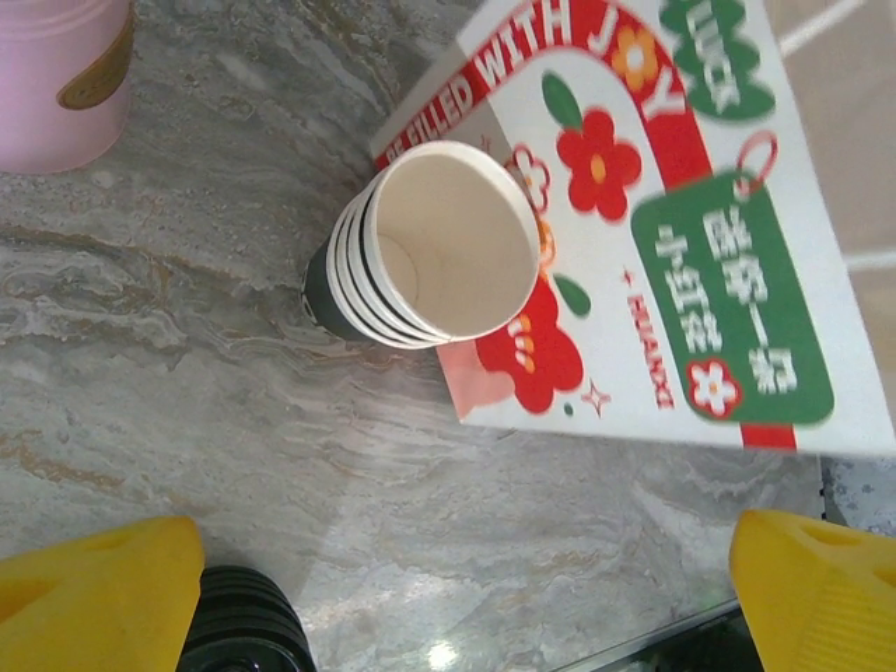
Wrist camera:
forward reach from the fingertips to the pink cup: 0.16 m
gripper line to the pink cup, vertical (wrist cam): 0.08 m up
